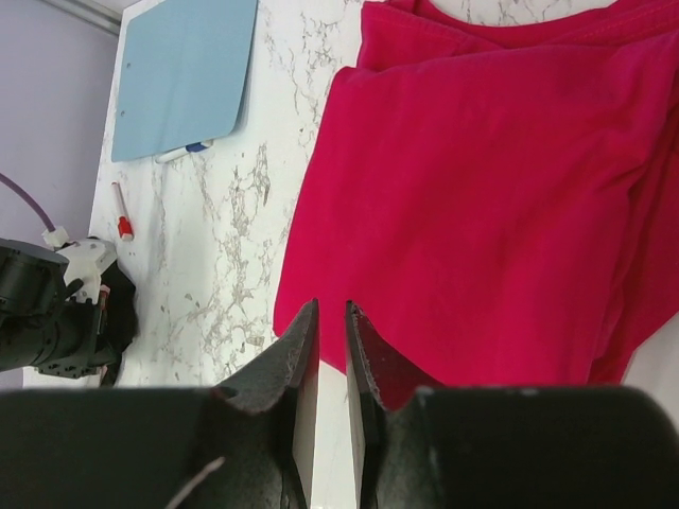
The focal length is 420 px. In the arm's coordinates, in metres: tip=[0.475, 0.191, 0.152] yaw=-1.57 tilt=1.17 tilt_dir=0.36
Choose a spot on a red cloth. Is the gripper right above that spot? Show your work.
Red cloth: pixel (489, 202)
Spot straight below the gripper: (458, 317)
Gap right in the image ≈ 0.025 m
Gap up in the image ≈ 0.059 m
Image right, in the arm's axes = (cos(yaw), sin(yaw)) = (cos(-1.57), sin(-1.57)) = (0.001, -1.000)
Image up, in the arm's axes = (-sin(yaw), cos(yaw)) = (1.000, 0.001)
Move = gap right × image right + gap up × image up = 0.025 × (0.001, -1.000) + 0.059 × (1.000, 0.001) = (0.059, -0.025) m
New position = tip + move = (0.475, 0.191) + (0.059, -0.025) = (0.534, 0.166) m
Length of the move = √(0.059² + (-0.025)²) = 0.064 m
Lined up (within 0.02 m)? 0.064 ≥ 0.02, so no
